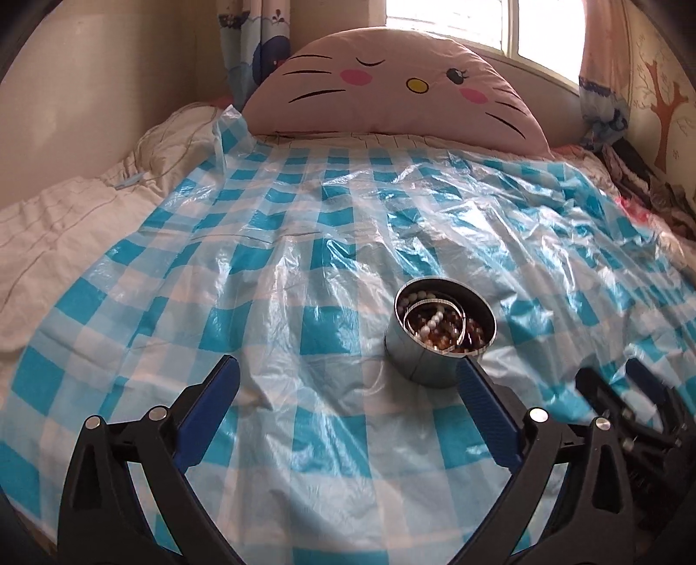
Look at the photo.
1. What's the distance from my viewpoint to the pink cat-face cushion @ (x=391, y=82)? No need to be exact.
About 667 mm.
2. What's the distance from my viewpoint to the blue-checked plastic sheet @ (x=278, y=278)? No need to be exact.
About 291 mm.
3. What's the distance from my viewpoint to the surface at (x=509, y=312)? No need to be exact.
About 259 mm.
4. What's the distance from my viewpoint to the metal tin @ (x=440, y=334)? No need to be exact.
About 223 mm.
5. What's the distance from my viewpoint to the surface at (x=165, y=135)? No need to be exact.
About 549 mm.
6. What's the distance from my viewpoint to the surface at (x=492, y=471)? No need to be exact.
About 143 mm.
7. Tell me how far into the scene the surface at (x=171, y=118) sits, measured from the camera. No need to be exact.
About 581 mm.
